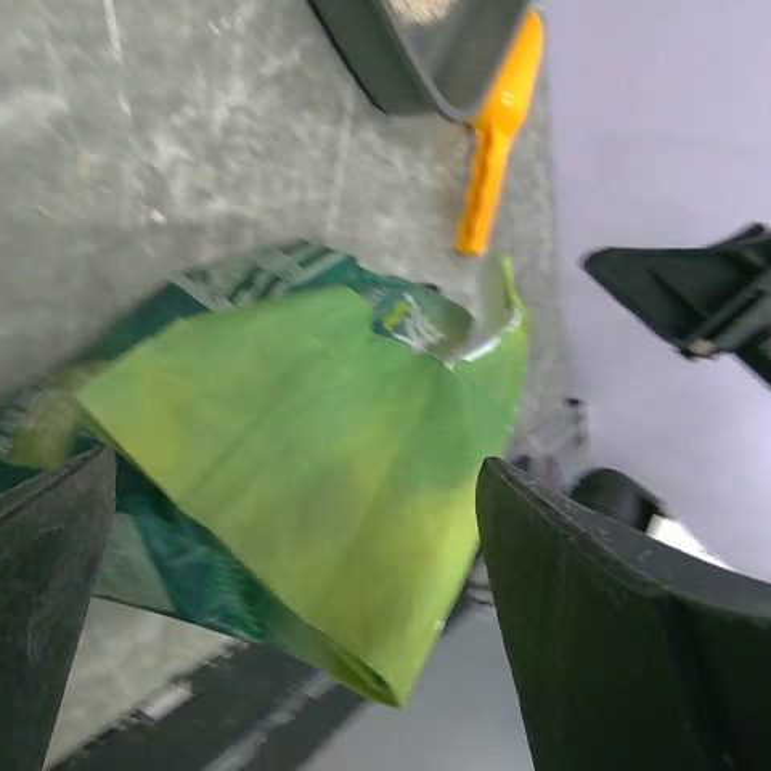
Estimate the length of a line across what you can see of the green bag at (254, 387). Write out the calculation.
Real size ≈ 17.5 cm
Endpoints: (169, 614), (308, 244)
Apparent size = √((308 - 169)² + (614 - 244)²) = 395 px
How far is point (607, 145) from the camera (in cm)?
74.7
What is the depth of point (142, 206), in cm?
32.8
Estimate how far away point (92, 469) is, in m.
0.135
